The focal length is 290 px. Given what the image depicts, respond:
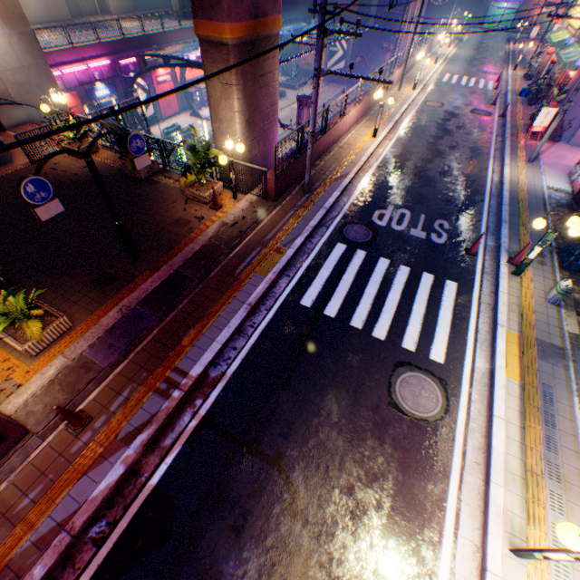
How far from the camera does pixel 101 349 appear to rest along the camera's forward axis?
687cm

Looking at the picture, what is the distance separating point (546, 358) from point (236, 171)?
1186cm

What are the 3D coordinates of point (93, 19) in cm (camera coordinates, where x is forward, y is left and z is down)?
(3928, 2658, -3664)

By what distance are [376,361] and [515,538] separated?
3.82 meters

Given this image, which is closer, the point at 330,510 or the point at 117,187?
the point at 330,510

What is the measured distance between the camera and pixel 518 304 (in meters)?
8.50

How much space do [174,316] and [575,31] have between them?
30.8m

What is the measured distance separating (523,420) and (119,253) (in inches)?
452

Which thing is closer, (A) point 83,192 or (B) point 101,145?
(A) point 83,192

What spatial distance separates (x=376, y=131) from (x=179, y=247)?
12856mm

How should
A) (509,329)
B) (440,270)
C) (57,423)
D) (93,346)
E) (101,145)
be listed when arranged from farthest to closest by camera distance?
(101,145) > (440,270) > (509,329) > (93,346) > (57,423)

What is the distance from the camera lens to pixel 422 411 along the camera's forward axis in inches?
259

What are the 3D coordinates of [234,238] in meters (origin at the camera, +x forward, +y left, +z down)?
(9.85, 1.89, -1.74)

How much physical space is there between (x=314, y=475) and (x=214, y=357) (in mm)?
3383

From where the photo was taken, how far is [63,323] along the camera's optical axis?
6.92m

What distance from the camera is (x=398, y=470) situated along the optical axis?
19.0 feet

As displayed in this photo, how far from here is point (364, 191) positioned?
12.8 meters

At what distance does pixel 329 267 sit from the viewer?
9531 millimetres

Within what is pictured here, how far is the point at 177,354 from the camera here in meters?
7.03

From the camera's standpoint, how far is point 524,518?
5.18m

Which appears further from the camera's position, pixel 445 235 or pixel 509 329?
pixel 445 235

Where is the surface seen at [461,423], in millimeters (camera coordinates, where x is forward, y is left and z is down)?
(6430, -3808, 2964)

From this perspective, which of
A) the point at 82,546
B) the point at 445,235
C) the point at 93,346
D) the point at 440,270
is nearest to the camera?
the point at 82,546
